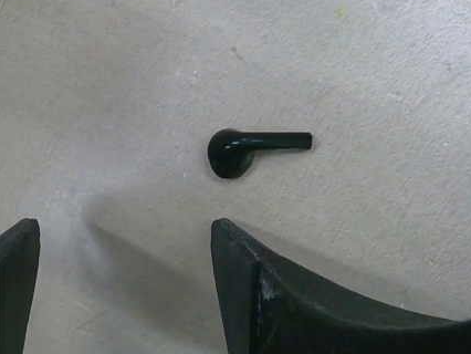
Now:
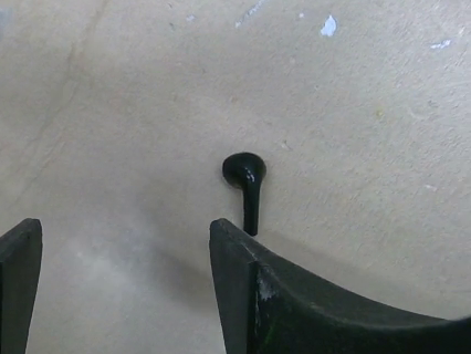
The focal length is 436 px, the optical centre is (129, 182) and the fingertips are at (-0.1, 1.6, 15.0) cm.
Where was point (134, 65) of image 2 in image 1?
out of view
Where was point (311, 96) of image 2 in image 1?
out of view
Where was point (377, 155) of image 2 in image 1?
[337, 61]
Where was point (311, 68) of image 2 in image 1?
out of view
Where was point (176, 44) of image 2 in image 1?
out of view
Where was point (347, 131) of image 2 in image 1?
[304, 33]
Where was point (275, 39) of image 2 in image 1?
out of view
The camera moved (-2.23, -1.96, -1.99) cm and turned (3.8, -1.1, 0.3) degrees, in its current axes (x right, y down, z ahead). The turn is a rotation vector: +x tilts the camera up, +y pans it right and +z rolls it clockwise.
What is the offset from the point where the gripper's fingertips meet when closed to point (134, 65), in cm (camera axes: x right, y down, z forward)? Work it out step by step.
Same point in image 1: out of view, so can't triangulate
Estimated depth ≈ 18.8 cm
Right of the camera = (x - centre x) · depth / focal length = (134 - 129) · 18.8 / 436 = 0.2 cm
Down from the camera = (y - centre y) · depth / focal length = (65 - 182) · 18.8 / 436 = -5.0 cm
Offset = (right, down, depth) - fingertips = (0.2, -5.0, 18.8) - (-0.1, 1.6, 15.0) = (0.3, -6.6, 3.8) cm
Is that point where the fingertips would close? no
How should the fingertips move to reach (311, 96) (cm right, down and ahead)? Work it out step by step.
Same point in image 1: out of view, so can't triangulate
Estimated depth ≈ 16.4 cm
Right of the camera = (x - centre x) · depth / focal length = (311 - 129) · 16.4 / 436 = 6.8 cm
Down from the camera = (y - centre y) · depth / focal length = (96 - 182) · 16.4 / 436 = -3.2 cm
Offset = (right, down, depth) - fingertips = (6.8, -3.2, 16.4) - (-0.1, 1.6, 15.0) = (6.9, -4.8, 1.4) cm
Is that point where the fingertips would close? no
